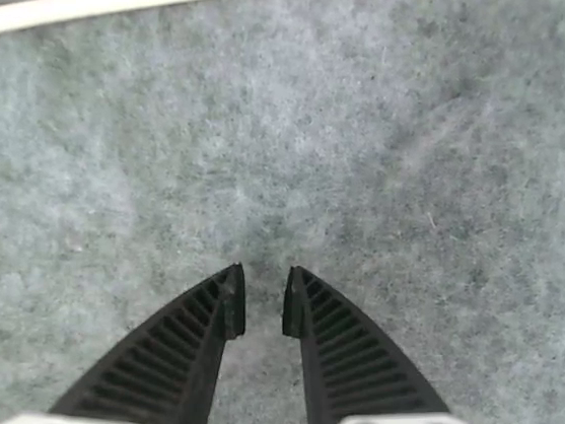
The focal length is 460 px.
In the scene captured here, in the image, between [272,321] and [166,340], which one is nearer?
[166,340]

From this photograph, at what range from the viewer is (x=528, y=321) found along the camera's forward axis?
0.488 feet

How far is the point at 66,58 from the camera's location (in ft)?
0.392

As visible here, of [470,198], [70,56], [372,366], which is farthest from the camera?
[470,198]

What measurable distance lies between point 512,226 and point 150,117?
11.4 centimetres

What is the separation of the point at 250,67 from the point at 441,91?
57 millimetres

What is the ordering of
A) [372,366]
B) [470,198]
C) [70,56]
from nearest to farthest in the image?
[372,366] → [70,56] → [470,198]

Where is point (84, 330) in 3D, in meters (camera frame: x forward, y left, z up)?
(0.128, 0.055, -0.033)

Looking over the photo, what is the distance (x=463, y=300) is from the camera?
0.144m

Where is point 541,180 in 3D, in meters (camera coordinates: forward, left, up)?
(0.143, -0.081, 0.010)

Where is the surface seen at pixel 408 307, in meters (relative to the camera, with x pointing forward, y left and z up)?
(0.142, -0.039, -0.030)

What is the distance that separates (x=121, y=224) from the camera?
12.6 centimetres

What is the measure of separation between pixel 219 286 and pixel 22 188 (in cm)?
5.9

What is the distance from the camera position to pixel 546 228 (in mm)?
146

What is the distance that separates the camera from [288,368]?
13.5 centimetres

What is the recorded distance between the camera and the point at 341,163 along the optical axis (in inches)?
5.28

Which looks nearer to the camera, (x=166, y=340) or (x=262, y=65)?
(x=166, y=340)

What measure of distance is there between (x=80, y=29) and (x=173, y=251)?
0.208 feet

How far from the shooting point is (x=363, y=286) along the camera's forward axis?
139mm

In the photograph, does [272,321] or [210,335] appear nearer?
[210,335]

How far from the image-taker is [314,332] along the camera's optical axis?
10.6 cm

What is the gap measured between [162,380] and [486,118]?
116mm
